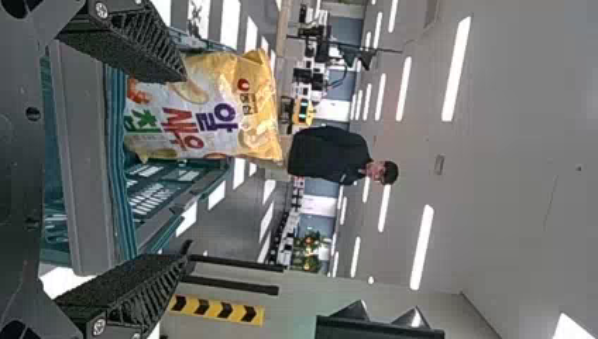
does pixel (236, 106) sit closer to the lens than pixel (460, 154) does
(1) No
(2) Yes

2

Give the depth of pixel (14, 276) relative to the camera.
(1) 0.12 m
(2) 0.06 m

1

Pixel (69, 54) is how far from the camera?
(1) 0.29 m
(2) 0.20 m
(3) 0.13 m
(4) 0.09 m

2

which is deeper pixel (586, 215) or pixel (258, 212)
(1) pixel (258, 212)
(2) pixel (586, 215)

1

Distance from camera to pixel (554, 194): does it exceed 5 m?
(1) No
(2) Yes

1

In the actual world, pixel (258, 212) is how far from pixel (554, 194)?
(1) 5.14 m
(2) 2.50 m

1

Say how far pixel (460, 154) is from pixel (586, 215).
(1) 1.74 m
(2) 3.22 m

1

